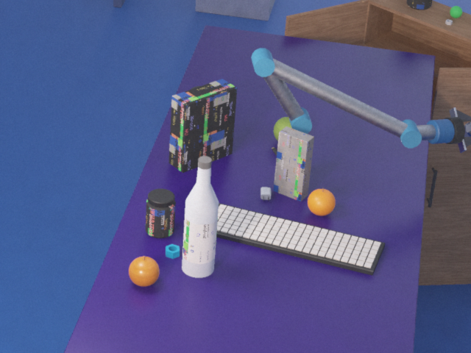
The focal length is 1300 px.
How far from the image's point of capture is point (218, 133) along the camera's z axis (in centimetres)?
344.5

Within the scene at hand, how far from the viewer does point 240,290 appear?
118.50 inches

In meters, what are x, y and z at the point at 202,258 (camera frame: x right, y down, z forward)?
(-0.077, 0.190, 3.011)

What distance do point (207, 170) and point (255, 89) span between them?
3.183 feet

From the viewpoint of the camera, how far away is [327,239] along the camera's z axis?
3.18 metres

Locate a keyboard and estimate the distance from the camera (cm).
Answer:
(299, 239), 317.6 cm

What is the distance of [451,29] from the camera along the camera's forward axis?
13.618 ft

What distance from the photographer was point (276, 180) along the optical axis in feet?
11.02

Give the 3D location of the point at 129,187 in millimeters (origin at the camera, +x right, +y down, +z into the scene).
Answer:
(-385, 39, 4740)

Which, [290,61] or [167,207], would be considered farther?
[290,61]

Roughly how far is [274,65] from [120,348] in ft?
2.80

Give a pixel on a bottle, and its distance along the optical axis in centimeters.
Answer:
[200,224], 295.9 centimeters

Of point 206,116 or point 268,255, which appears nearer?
point 268,255

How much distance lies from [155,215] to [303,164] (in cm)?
41.8

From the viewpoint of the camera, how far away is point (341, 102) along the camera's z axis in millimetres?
3281

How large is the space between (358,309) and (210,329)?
355 mm

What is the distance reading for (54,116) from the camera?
5.14 metres

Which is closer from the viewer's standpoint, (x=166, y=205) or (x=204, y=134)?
(x=166, y=205)

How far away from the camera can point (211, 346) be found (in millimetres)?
2831
